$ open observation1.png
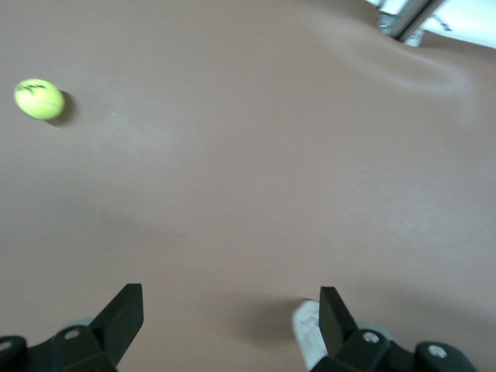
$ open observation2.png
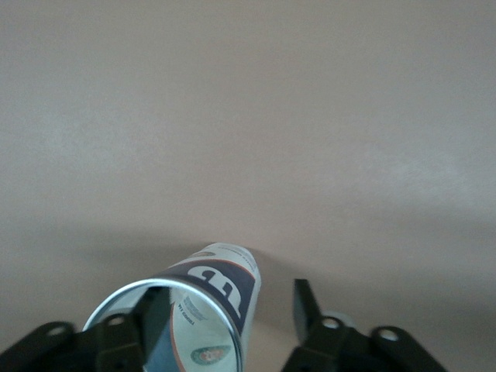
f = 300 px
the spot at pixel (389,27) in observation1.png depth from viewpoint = 0.550 m.
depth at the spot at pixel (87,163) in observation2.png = 0.353 m.
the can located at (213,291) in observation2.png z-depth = 0.148 m.
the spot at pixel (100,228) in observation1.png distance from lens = 0.560 m.
